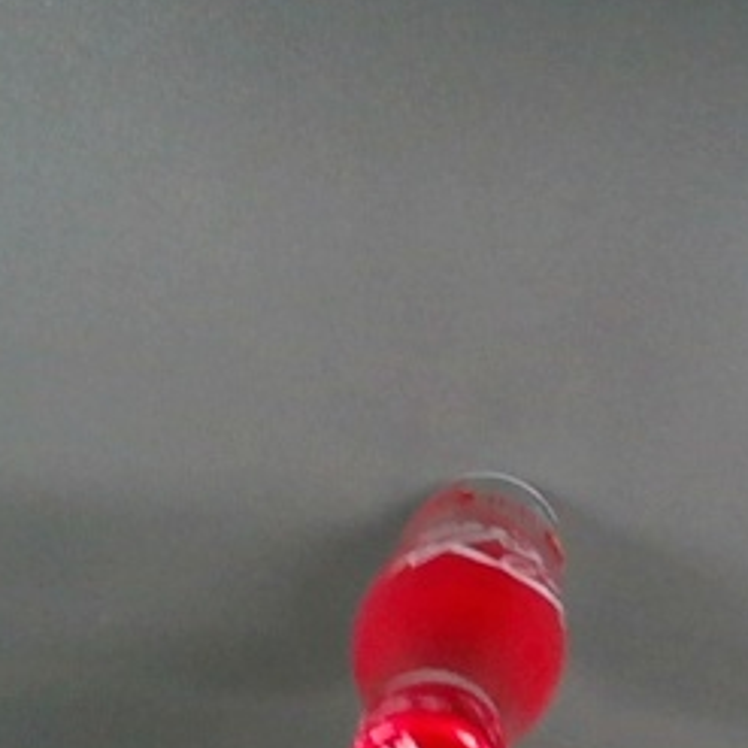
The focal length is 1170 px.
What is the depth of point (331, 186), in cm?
36.5
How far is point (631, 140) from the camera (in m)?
0.361
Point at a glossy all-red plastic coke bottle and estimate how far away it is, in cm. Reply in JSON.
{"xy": [461, 622], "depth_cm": 25.2}
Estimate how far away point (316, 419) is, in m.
0.380
